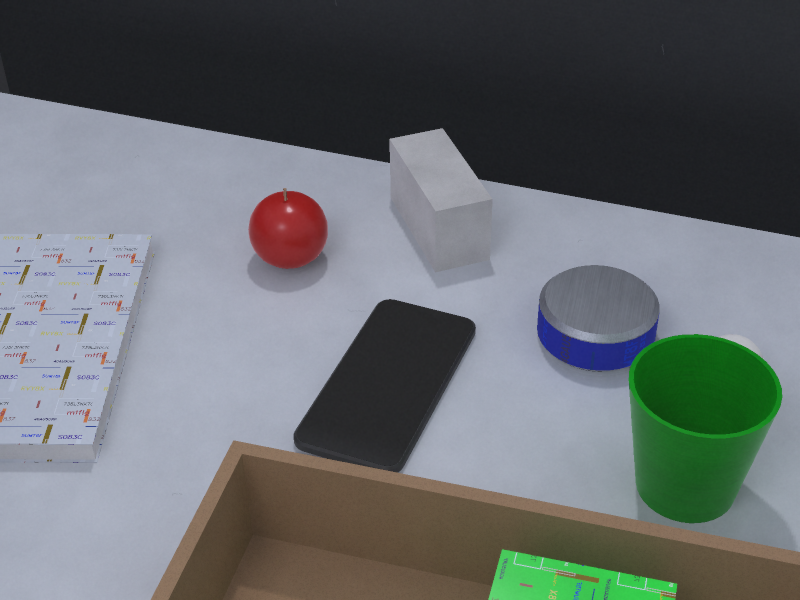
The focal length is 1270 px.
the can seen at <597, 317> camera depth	0.887 metres.
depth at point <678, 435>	0.729 metres.
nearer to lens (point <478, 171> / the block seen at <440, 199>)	The block seen at <440, 199>.
